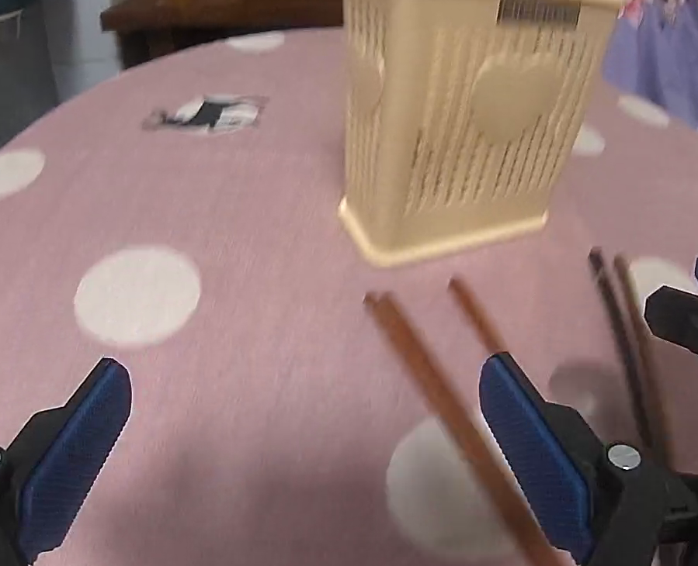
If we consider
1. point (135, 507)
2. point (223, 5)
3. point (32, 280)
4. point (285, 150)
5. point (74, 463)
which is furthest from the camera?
point (223, 5)

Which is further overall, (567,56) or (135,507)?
(567,56)

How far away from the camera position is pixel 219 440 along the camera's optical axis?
0.615 feet

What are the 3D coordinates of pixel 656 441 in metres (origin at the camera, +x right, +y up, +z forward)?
(0.152, -0.082, 0.190)

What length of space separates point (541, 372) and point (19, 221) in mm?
334

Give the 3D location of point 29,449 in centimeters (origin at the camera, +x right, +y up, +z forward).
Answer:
(-5.7, -3.2, 6.9)

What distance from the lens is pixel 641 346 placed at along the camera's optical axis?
0.755 feet

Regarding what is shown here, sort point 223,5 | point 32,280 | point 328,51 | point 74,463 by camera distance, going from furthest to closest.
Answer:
1. point 223,5
2. point 328,51
3. point 32,280
4. point 74,463

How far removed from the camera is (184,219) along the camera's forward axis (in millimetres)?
282

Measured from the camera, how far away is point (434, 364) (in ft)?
0.711

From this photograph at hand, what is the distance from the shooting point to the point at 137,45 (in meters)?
0.768

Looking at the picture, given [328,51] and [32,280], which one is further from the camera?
[328,51]

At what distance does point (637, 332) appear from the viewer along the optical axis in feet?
0.778

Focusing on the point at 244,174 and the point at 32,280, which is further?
the point at 244,174

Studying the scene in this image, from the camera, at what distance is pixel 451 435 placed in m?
0.196

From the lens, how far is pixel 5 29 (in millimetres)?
537

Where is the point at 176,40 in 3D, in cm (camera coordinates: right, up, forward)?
(-30.7, 43.3, 73.7)

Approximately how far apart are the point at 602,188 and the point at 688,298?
0.240 metres

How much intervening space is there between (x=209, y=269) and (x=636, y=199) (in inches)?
12.90

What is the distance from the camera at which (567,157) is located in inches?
10.34

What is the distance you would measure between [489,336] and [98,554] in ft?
0.661

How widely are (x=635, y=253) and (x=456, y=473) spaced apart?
0.686 ft

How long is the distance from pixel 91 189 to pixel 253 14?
1.750ft
